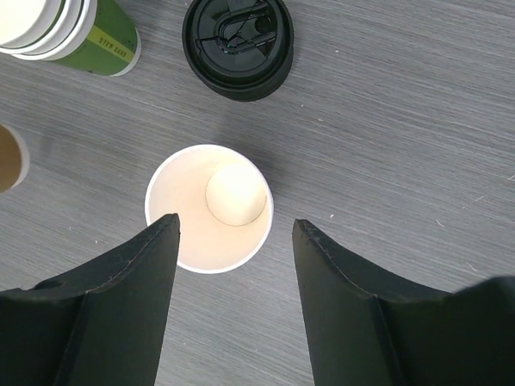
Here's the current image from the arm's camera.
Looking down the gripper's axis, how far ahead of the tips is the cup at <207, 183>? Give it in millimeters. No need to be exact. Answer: 133 mm
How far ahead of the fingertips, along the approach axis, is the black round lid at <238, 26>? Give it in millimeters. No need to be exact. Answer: 176 mm
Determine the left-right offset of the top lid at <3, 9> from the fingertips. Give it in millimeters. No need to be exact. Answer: left 144 mm
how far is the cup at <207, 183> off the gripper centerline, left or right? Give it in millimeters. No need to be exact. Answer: left 30 mm
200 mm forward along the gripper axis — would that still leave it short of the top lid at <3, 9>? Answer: no
